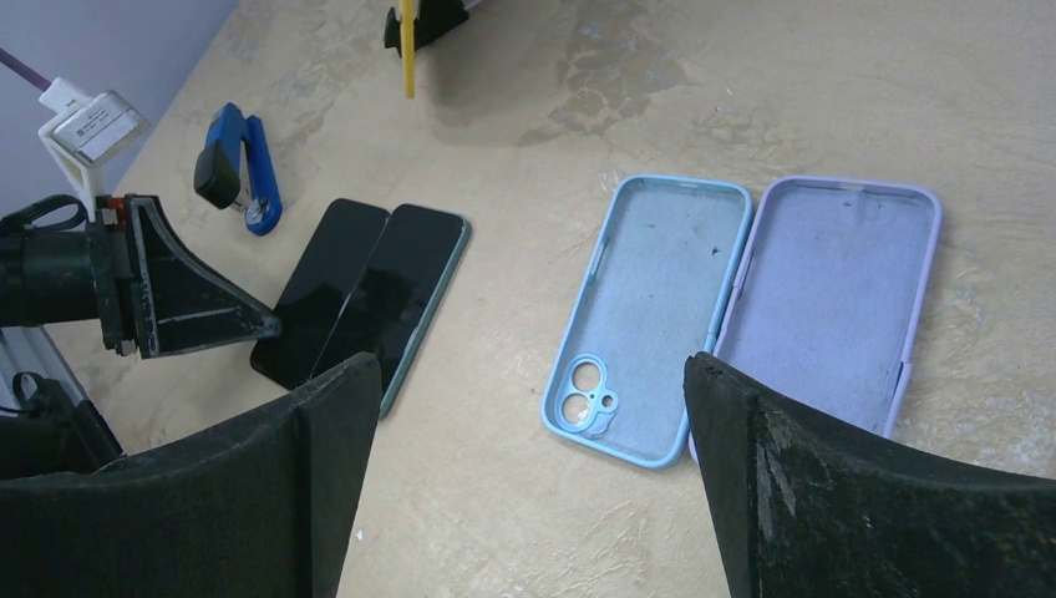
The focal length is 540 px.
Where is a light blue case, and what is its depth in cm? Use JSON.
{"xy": [658, 280], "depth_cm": 28.9}
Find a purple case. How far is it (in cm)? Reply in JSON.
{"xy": [829, 283], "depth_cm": 24.9}
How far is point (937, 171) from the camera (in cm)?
24.7
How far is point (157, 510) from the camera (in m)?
0.062
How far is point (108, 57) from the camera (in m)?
0.613
